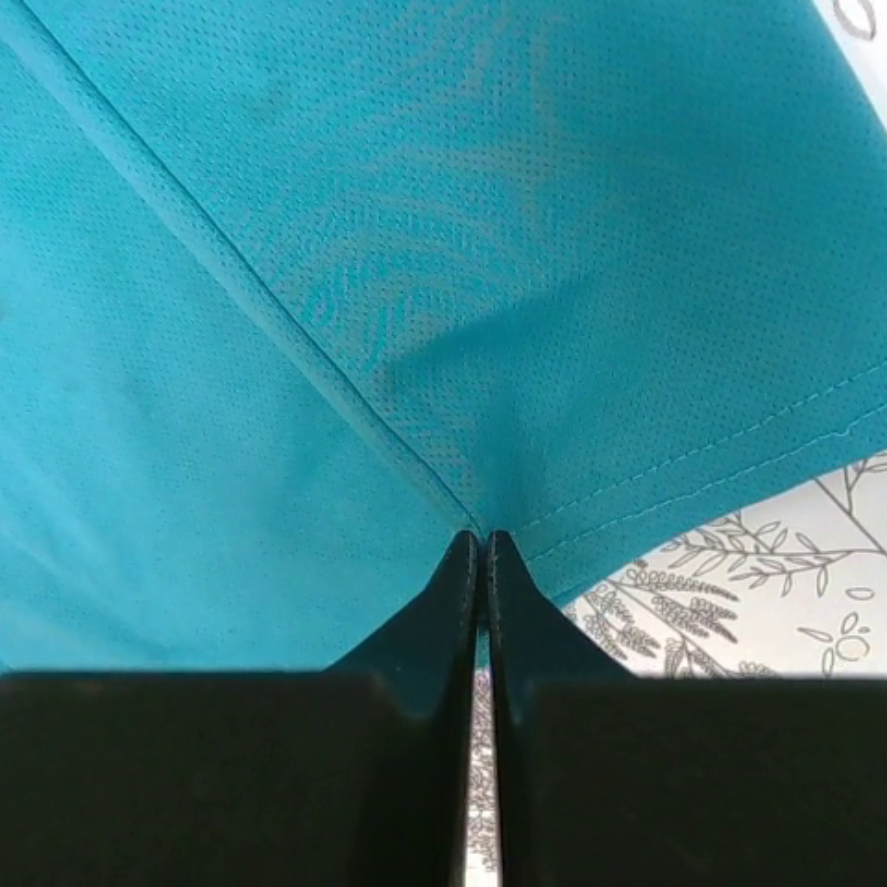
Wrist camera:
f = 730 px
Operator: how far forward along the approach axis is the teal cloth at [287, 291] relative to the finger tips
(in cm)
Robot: Around 5.0 cm forward.
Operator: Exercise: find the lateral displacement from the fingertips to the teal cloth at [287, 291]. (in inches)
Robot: That's 1.7 in left.
